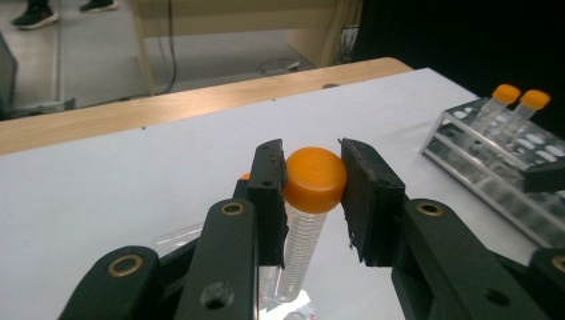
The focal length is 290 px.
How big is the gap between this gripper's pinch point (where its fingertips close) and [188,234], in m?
0.203

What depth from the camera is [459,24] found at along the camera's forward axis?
1037mm

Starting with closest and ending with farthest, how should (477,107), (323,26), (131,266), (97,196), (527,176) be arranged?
(131,266)
(527,176)
(97,196)
(477,107)
(323,26)

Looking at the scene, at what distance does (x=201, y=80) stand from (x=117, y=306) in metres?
1.843

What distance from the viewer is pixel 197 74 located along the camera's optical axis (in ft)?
5.963

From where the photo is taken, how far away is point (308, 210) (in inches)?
3.91

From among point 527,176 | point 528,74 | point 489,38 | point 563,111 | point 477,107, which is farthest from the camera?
point 489,38

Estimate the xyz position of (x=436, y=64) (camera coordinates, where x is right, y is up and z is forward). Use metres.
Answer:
(0.622, 0.379, 1.148)

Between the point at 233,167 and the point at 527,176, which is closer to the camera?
the point at 527,176

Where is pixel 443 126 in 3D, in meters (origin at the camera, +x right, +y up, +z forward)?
(0.220, 0.045, 0.389)

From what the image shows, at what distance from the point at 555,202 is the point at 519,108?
106 millimetres

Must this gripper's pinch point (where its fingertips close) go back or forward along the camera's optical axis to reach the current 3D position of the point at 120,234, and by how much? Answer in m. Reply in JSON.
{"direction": "forward", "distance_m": 0.156}

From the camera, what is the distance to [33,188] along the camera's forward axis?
29.2 cm

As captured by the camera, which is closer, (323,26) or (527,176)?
(527,176)

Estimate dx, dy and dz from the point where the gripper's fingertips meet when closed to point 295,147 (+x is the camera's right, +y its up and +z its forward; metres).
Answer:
(0.008, 0.023, 0.276)

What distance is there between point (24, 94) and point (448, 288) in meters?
2.017

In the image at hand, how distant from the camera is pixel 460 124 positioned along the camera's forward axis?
1.152 ft

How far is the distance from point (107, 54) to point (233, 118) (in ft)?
6.432

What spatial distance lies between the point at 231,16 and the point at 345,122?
1254 millimetres

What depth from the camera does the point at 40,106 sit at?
4.700 feet

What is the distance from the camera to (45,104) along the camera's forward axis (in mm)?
1454

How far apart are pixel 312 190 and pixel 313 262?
0.652ft

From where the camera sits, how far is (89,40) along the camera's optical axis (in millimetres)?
2021

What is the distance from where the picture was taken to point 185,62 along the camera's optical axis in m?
1.905

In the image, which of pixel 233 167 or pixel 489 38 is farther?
pixel 489 38

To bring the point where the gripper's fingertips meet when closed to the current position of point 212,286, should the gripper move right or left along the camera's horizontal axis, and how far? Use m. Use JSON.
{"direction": "left", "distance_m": 0.022}

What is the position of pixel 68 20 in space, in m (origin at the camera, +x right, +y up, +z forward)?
(-1.650, 1.078, 2.223)
